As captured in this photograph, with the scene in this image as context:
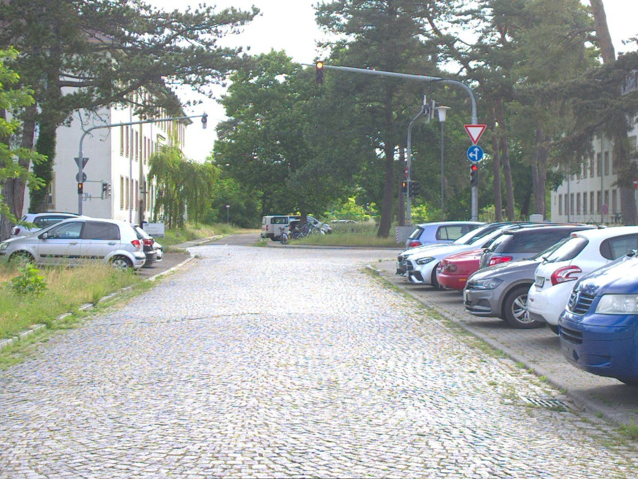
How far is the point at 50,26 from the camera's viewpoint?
50634mm

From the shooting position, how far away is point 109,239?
113 feet

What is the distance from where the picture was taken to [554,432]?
10597mm

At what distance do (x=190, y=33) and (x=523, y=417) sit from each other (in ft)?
151

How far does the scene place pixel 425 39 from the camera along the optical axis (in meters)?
73.5

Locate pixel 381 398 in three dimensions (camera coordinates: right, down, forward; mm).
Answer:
(541, 1372, 11914)

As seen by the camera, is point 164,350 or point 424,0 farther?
point 424,0

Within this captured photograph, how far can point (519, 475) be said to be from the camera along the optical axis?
853cm

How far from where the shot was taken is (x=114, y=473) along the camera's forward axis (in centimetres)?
823

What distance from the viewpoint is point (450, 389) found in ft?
41.5

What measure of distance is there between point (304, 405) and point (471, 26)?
70441 millimetres

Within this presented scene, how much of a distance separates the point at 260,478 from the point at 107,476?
92 cm

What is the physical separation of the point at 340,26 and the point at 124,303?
53.8m

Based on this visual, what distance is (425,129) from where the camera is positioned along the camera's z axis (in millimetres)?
75174

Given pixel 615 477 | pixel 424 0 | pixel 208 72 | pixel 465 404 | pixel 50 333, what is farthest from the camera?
pixel 424 0

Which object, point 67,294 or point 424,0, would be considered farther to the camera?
point 424,0

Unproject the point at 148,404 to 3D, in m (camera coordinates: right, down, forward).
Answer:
(-1.40, 1.35, 11.26)

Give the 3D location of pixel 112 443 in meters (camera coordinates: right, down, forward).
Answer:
(-1.39, 1.36, 9.19)

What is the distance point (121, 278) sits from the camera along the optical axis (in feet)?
92.6

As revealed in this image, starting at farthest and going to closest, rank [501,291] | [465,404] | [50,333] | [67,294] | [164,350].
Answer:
[67,294]
[501,291]
[50,333]
[164,350]
[465,404]

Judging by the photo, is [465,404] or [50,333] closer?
[465,404]

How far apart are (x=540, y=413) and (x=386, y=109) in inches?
2649

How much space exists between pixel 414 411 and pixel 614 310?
6.74ft
